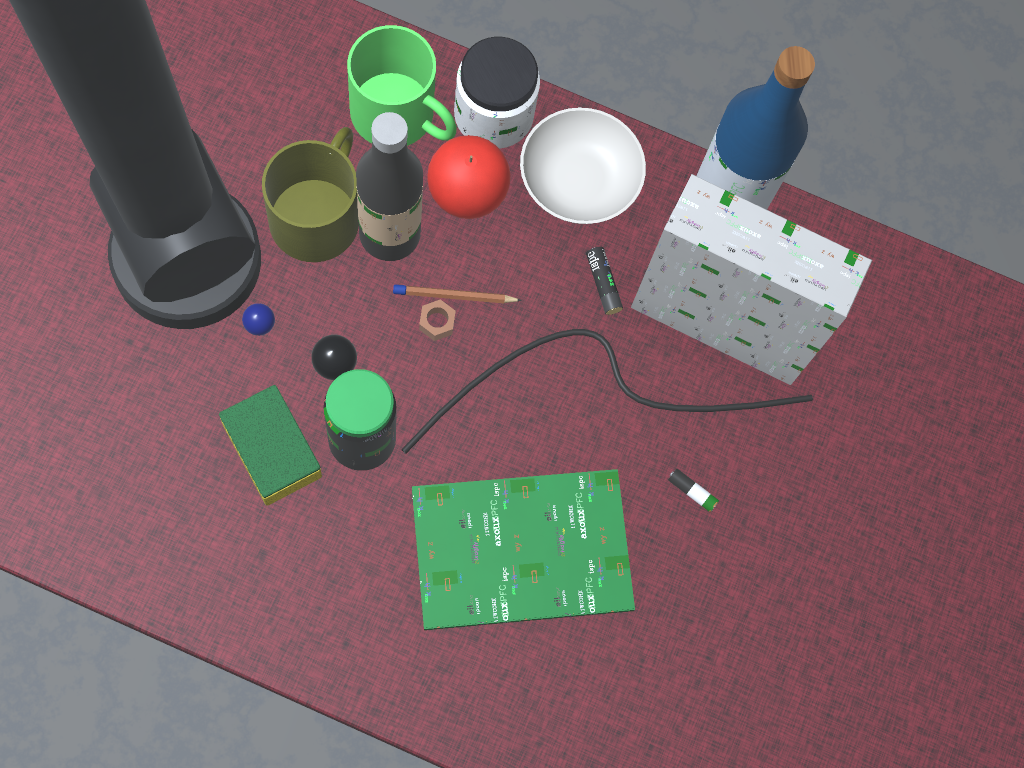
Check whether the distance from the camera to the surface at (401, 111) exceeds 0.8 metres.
yes

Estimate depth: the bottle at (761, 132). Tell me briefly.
Somewhere near 1.39 metres.

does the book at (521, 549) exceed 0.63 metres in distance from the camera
yes

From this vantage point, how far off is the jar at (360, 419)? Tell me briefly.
Its depth is about 1.38 metres.

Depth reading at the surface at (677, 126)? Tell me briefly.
2.57 metres or so.

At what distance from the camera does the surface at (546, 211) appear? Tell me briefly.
I'd estimate 1.56 metres.

